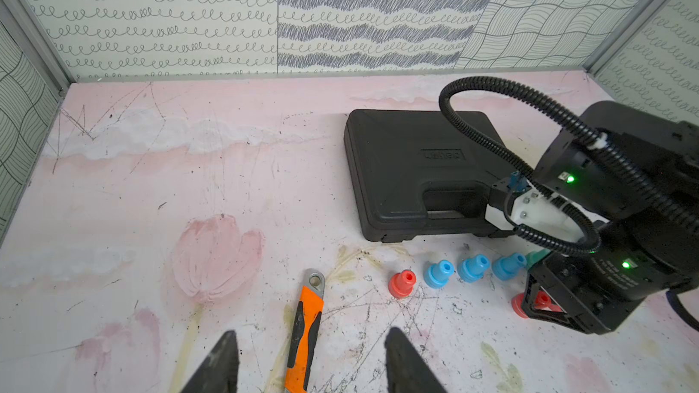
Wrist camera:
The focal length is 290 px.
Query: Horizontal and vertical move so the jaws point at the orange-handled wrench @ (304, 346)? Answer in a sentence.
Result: You point straight at the orange-handled wrench @ (304, 346) after moving 8 mm to the left and 191 mm down.
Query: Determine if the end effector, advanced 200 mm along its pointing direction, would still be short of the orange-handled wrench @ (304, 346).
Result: No.
